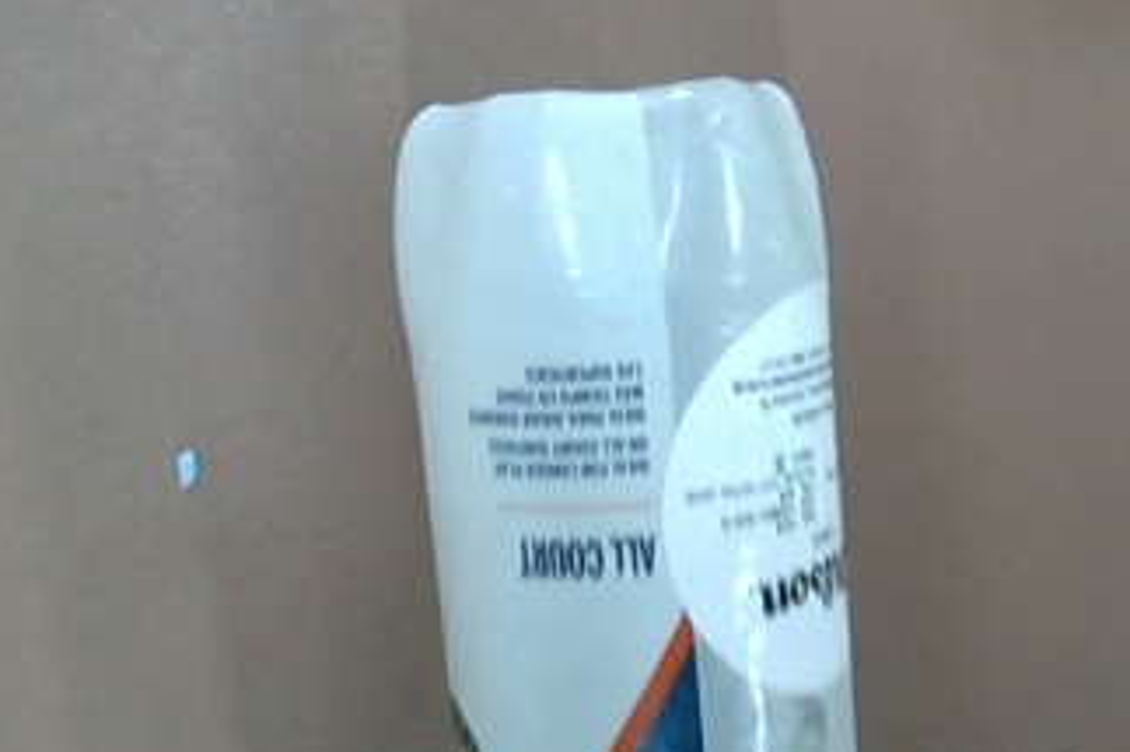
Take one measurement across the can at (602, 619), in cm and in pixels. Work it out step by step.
Real size ≈ 7.0 cm
Edge pixels: (441, 631), (849, 603)
Apparent size = √((849 − 441)² + (631 − 603)²) = 409 px
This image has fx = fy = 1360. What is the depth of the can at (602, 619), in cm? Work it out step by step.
Distance = focal length × real size / apparent size = 1360 × 7.0 / 409 = 23.3 cm
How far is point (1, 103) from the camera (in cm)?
25.0
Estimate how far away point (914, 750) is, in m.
0.306
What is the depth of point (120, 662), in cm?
26.7
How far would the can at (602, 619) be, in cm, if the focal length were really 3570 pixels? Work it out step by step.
Distance = focal length × real size / apparent size = 3570 × 7.0 / 409 = 61.1 cm
